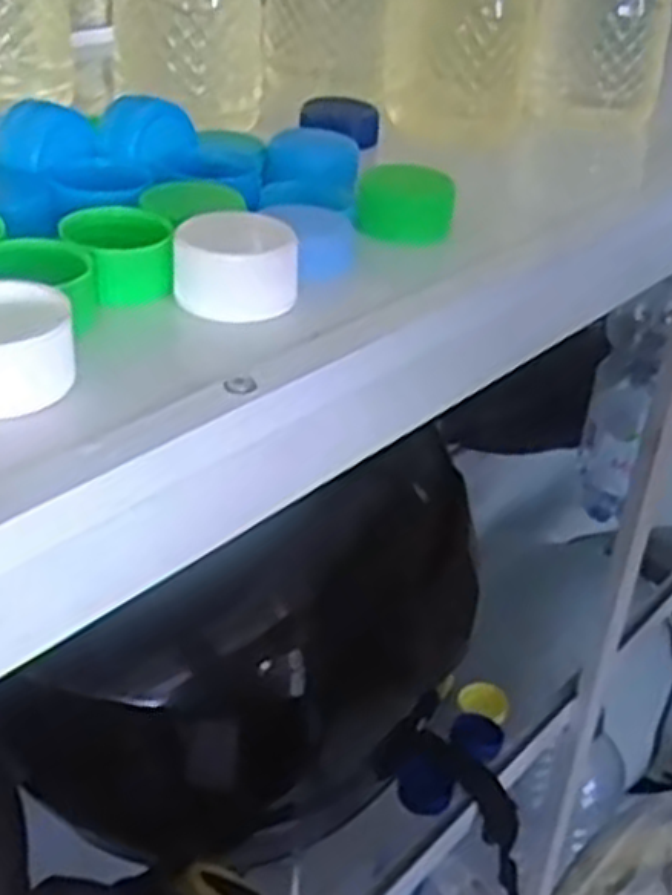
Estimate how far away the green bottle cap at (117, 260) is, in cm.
30.3
